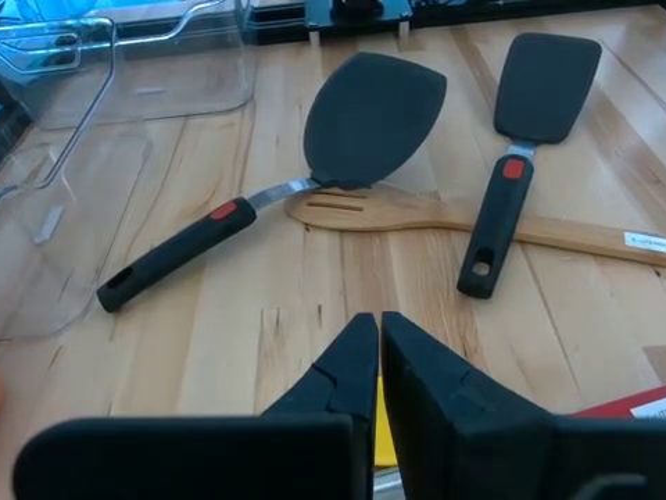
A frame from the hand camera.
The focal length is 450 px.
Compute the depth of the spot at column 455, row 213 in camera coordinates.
From the lens, the spot at column 455, row 213 is about 12.7 inches away.

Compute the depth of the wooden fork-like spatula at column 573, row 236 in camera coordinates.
From the lens, the wooden fork-like spatula at column 573, row 236 is about 11.6 inches away.

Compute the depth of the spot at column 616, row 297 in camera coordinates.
From the lens, the spot at column 616, row 297 is about 10.6 inches away.

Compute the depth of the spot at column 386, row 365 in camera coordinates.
From the lens, the spot at column 386, row 365 is about 3.5 inches away.

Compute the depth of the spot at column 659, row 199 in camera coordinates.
From the lens, the spot at column 659, row 199 is about 12.6 inches away.

